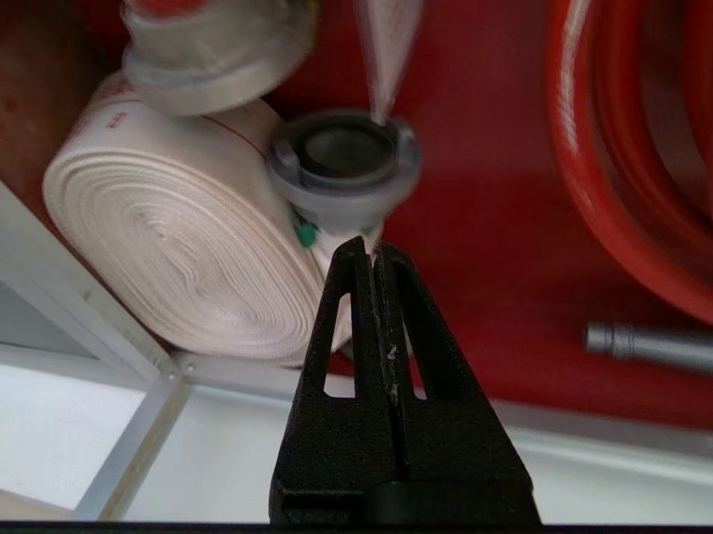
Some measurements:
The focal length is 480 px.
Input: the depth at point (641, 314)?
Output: Around 48.3cm.
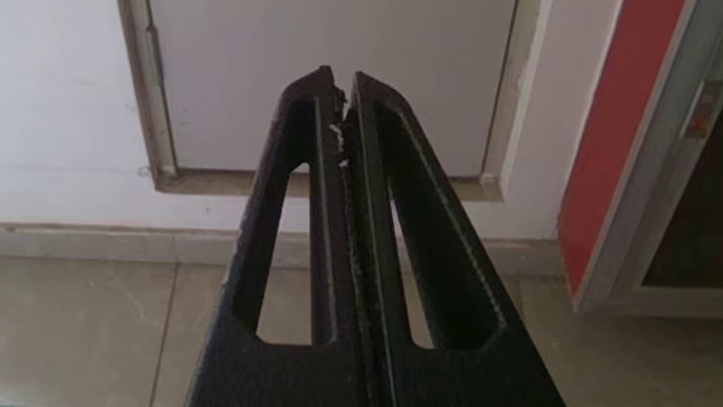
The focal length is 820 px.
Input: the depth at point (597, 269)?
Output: Around 118.7cm.
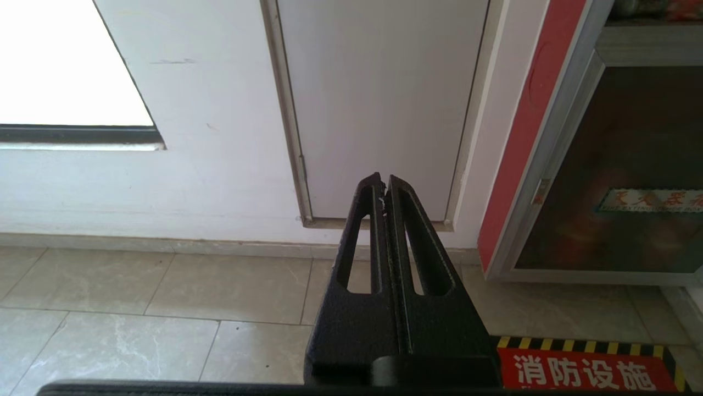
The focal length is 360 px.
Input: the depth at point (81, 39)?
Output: Around 100.2cm.
